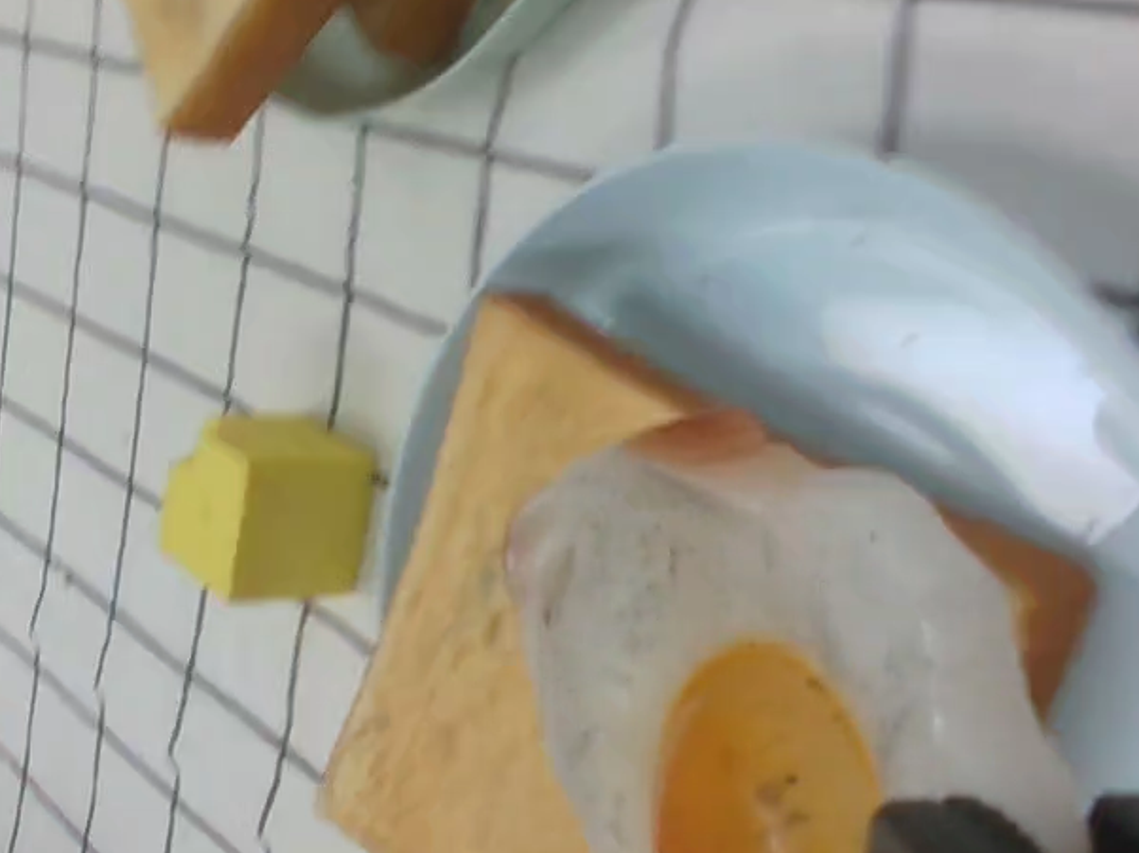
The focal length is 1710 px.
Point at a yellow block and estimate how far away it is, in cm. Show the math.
Position in the image: (265, 515)
Endpoints: (267, 417), (267, 598)
Span in the image = 598 - 417 = 181 px
Real span ≈ 4.3 cm
Depth = focal length · real span / span in the image = 1710 · 4.3 / 181 = 40.6 cm
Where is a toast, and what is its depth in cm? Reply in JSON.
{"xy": [441, 793], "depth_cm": 32.5}
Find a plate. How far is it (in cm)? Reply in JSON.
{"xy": [837, 297], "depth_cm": 28.2}
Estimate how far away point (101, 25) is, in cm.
51.9
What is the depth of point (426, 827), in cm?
32.9
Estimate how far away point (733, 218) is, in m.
0.29
